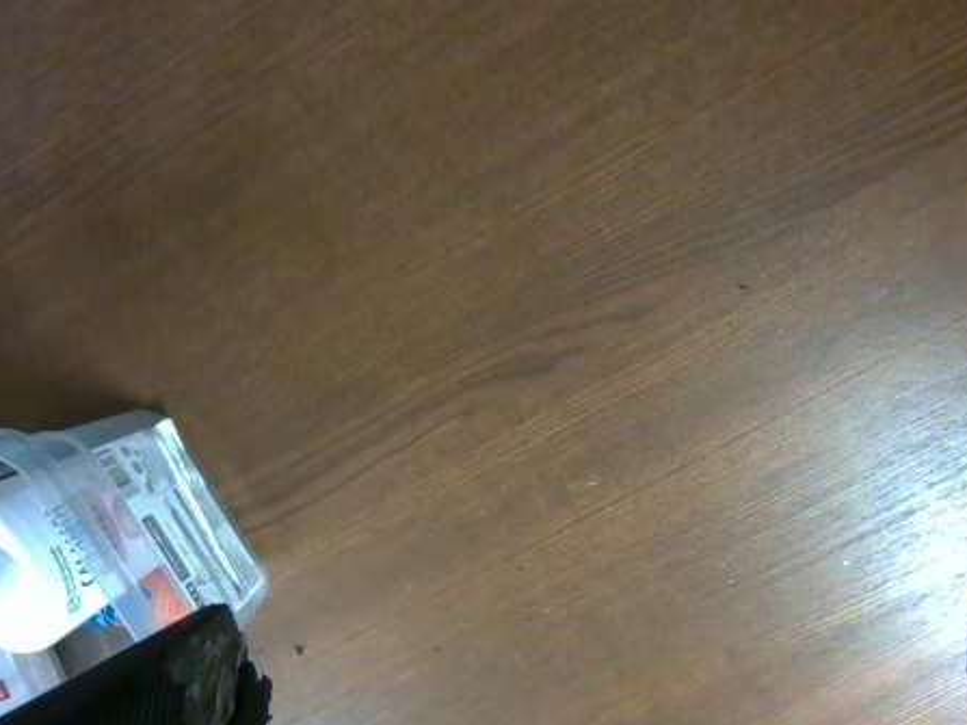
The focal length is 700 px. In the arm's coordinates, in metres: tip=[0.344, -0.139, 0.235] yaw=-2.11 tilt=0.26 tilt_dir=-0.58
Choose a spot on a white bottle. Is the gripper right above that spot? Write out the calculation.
White bottle: pixel (5, 587)
Where the gripper would land: (574, 376)
Offset right in the picture ≈ -0.198 m
Offset up in the picture ≈ -0.062 m
Picture right, in the arm's axes = (cos(yaw), sin(yaw)) = (cos(-2.11), sin(-2.11)) = (-0.513, -0.858)
Picture up, in the arm's axes = (-sin(yaw), cos(yaw)) = (0.858, -0.513)
Move = offset right · picture right + offset up · picture up = -0.198 · (-0.513, -0.858) + (-0.062) · (0.858, -0.513) = (0.048, 0.202) m
Target = tip + move = (0.344, -0.139) + (0.048, 0.202) = (0.392, 0.063) m
Length of the move = √(0.048² + 0.202²) = 0.208 m
Lined up (within 0.02 m)? 0.208 ≥ 0.02, so no
